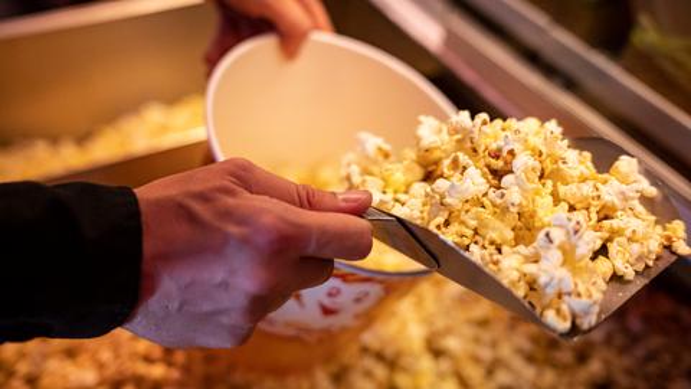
**Work out how far pixel 572,265 is from the metal scoop located at 485,280.
[A] 4.9 cm
[B] 2.4 cm**
[A]

**Work out how far pixel 3,245 is from pixel 565,327.
[A] 54.1 cm
[B] 26.9 cm**
[B]

**Along the viewing direction, how far away is the metal scoop located at 485,280?
[A] 20.5 cm
[B] 41.8 cm**
[B]

**So is pixel 3,245 further from the camera than 20 cm, would you say?
[A] Yes
[B] No**
[A]

